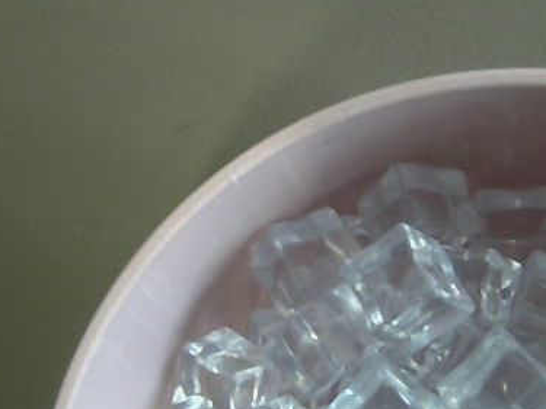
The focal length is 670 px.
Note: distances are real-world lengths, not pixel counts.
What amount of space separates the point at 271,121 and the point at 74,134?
0.072 meters

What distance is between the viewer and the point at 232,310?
0.197 m

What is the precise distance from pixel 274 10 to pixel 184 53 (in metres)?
0.036

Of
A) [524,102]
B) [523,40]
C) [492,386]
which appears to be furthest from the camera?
[523,40]

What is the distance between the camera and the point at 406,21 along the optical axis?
236mm

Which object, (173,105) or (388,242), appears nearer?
(388,242)

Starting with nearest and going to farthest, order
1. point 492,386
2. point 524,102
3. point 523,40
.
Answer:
point 524,102 < point 492,386 < point 523,40

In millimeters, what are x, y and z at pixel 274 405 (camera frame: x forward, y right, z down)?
(180, 0, 54)

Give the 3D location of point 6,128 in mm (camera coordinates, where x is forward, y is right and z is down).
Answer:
(252, -98, -28)

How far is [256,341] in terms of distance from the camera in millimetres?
190

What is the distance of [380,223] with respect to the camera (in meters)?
0.188

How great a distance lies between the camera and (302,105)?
9.42 inches

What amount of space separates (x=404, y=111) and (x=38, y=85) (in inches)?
6.24

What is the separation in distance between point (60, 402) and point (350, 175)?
89mm

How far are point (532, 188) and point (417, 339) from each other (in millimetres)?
54

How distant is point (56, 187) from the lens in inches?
9.79

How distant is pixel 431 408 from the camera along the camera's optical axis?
0.169 m

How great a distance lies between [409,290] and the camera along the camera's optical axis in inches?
6.77

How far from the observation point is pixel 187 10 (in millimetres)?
246

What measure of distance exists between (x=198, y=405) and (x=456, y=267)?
0.267ft

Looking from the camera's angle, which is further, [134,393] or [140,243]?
[140,243]

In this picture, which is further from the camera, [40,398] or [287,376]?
[40,398]

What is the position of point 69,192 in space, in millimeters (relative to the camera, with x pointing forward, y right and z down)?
(248, -75, -4)
